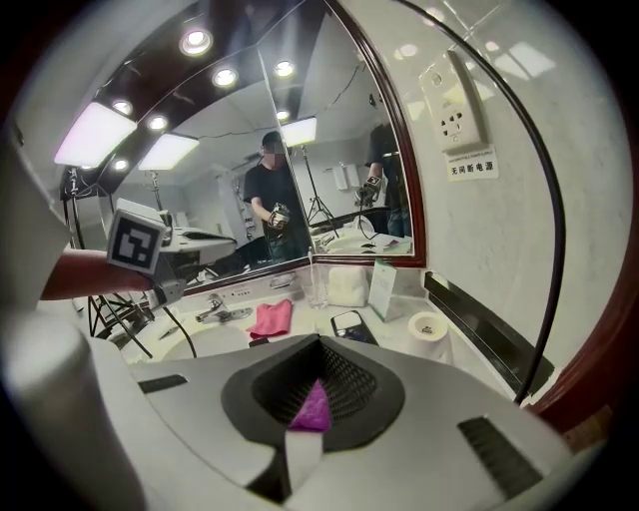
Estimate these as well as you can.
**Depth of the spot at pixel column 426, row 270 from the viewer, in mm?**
346 mm.

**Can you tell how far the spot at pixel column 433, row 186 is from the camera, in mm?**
245 mm.

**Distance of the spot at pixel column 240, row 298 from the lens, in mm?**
634 mm.

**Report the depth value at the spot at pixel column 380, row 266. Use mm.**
372 mm.

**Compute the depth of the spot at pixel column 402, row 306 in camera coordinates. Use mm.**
382 mm.

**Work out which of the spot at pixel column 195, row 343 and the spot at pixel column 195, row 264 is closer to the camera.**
The spot at pixel column 195, row 264.

